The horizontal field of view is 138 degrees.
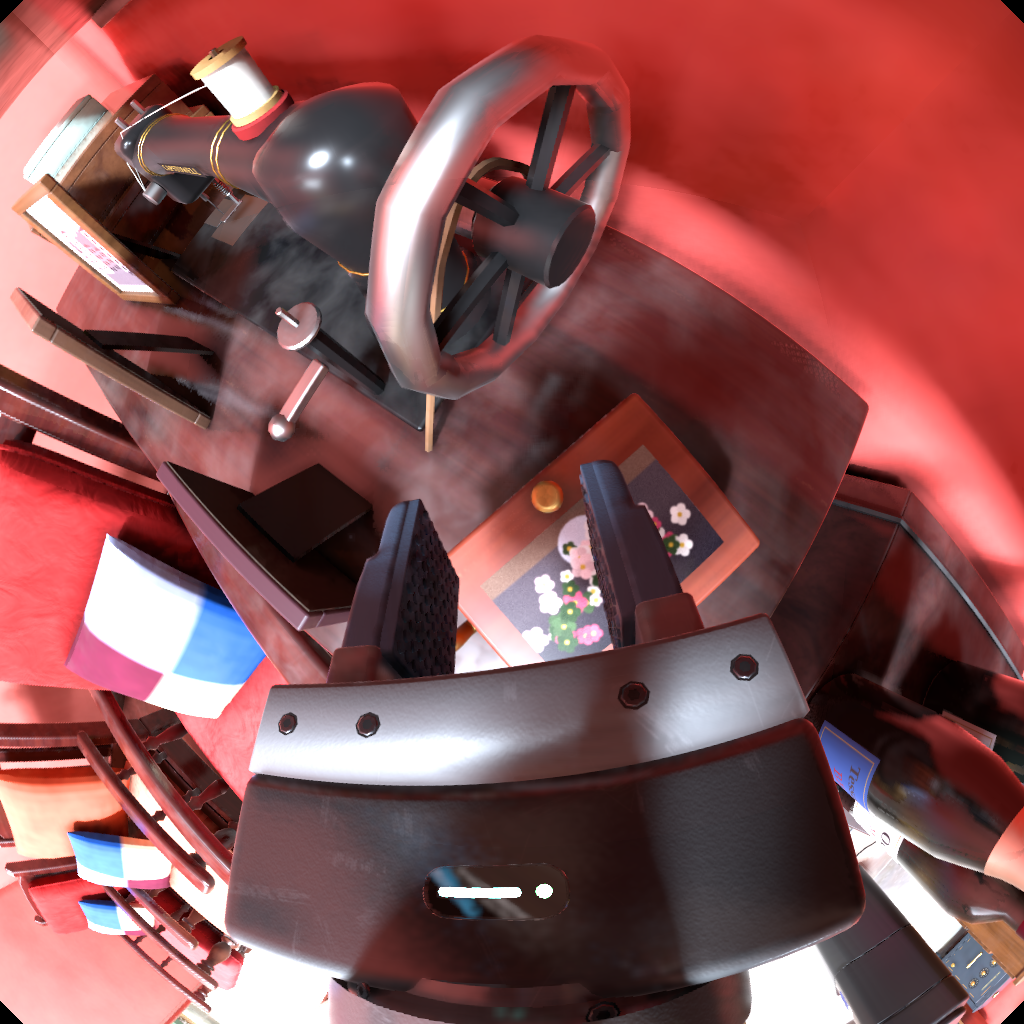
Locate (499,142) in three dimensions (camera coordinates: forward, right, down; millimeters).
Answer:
(251, -10, -295)

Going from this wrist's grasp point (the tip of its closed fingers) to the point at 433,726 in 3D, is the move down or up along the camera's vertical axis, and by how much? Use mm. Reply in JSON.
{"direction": "down", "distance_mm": 29}

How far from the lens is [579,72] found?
2.90 inches

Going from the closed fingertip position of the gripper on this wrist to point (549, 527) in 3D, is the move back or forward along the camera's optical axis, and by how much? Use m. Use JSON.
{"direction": "forward", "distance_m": 0.061}

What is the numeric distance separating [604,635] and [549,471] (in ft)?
0.261

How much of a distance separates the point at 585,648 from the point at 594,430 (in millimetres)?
101

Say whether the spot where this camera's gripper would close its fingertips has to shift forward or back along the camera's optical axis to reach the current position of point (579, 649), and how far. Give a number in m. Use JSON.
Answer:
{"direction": "forward", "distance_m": 0.057}

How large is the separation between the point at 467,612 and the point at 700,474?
127 mm

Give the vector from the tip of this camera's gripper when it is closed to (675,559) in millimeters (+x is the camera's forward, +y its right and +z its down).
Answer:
(54, 75, 17)

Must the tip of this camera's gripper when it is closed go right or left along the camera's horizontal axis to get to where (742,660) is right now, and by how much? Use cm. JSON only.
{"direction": "right", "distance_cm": 3.5}

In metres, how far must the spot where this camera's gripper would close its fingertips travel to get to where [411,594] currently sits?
0.043

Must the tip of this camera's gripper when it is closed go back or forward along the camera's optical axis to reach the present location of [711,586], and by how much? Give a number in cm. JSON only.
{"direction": "forward", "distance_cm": 5.1}

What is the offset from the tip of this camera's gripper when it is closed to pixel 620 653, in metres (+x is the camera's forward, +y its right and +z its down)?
(-0.068, 0.017, 0.017)

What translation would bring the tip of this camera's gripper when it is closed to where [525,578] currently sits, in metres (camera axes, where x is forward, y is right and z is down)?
(0.061, 0.006, 0.025)

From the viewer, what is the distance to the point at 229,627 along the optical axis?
497 mm

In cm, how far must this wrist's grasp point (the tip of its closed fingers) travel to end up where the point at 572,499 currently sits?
6.7

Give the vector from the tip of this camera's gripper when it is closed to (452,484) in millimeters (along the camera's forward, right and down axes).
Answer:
(141, -39, -23)

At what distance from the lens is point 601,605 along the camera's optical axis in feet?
0.617

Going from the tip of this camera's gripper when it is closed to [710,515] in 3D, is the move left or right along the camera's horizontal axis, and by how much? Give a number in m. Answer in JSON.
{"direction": "right", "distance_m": 0.092}

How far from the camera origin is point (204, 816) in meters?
0.690
